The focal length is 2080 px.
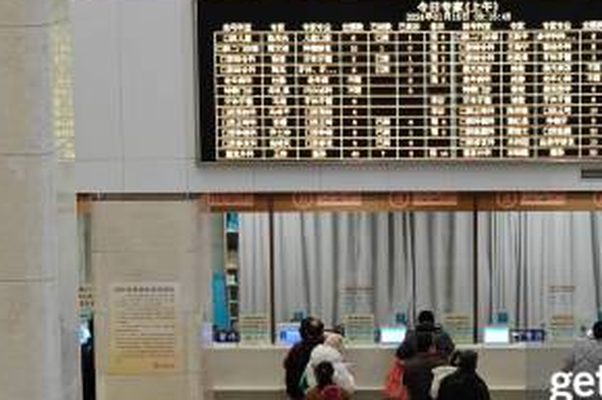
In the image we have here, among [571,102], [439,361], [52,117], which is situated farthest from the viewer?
[439,361]

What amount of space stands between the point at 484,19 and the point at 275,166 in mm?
1607

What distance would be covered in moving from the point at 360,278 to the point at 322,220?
23.5 inches

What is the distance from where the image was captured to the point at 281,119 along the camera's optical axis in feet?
42.7

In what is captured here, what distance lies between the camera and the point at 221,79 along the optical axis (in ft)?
42.8

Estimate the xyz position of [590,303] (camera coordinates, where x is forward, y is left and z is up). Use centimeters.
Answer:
(1777, -249, -89)

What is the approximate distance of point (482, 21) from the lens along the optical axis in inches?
504

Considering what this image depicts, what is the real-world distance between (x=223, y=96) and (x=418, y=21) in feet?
4.31

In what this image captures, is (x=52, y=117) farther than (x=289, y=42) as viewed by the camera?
No

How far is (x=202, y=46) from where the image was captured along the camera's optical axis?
13053mm

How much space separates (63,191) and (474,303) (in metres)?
8.68

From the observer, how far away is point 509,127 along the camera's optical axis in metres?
12.9

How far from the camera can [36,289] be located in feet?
30.0

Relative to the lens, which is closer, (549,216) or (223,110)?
(223,110)

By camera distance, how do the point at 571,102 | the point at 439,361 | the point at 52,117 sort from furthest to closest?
the point at 439,361
the point at 571,102
the point at 52,117

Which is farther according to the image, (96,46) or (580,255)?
(580,255)

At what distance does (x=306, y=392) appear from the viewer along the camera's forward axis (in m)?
15.2

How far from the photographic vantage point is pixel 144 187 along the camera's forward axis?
1328 centimetres

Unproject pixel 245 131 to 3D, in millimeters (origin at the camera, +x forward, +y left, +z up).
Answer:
(13094, 344, 429)

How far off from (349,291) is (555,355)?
191cm

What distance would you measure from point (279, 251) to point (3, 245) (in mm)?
8836

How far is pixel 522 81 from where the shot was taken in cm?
1284

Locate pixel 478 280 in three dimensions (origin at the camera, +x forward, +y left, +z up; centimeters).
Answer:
(1773, -152, -69)
